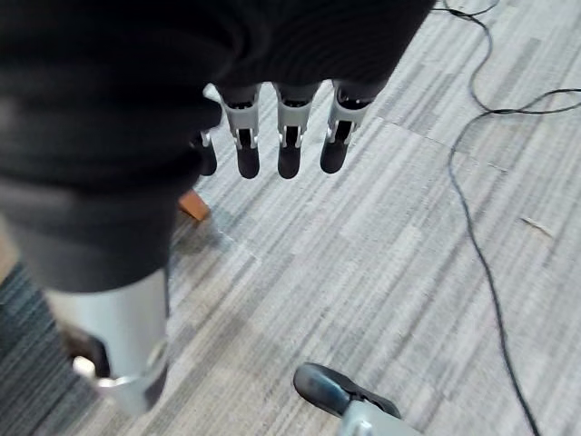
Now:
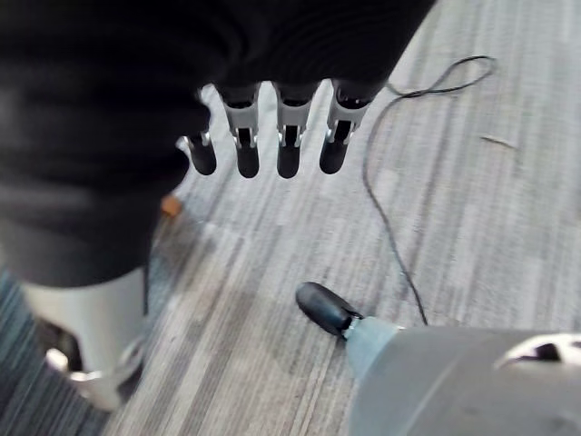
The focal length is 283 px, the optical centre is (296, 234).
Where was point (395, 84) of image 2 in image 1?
on the gripper
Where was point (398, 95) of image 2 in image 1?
on the gripper
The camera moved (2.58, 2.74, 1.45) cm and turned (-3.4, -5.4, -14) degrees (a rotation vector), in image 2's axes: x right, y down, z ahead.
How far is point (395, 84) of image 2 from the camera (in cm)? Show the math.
In image 1: it moves with the camera, so can't triangulate
Estimated depth ≈ 6.6 cm
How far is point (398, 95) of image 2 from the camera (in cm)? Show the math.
In image 1: it moves with the camera, so can't triangulate
Estimated depth ≈ 6.8 cm
